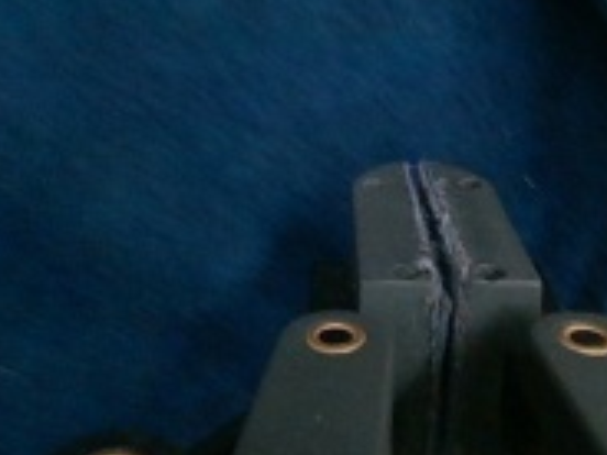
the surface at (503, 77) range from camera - 113 millimeters
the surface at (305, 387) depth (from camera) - 66 millimeters
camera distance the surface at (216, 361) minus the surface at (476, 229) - 21 millimeters
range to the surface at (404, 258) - 81 millimeters
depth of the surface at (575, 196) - 107 millimeters
